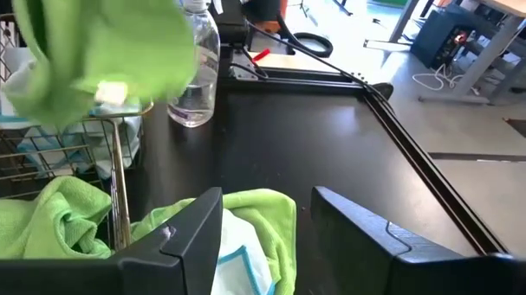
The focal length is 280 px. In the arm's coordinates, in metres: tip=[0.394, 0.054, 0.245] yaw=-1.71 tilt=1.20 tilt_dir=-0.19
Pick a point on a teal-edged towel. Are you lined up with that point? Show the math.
Teal-edged towel: pixel (235, 265)
Spot straight below the gripper: below the image
Offset right in the image ≈ 0.001 m
Offset up in the image ≈ 0.075 m
Image right, in the arm's axes = (cos(yaw), sin(yaw)) = (cos(-1.71), sin(-1.71)) = (-0.139, -0.990)
Image up, in the arm's axes = (-sin(yaw), cos(yaw)) = (0.990, -0.139)
Move = offset right · image right + offset up · image up = 0.001 · (-0.139, -0.990) + 0.075 · (0.990, -0.139) = (0.074, -0.011) m
New position = tip + move = (0.394, 0.054) + (0.074, -0.011) = (0.468, 0.043) m
Distance to move = √(0.074² + (-0.011)²) = 0.075 m
Lined up (within 0.02 m)? 0.075 ≥ 0.02, so no
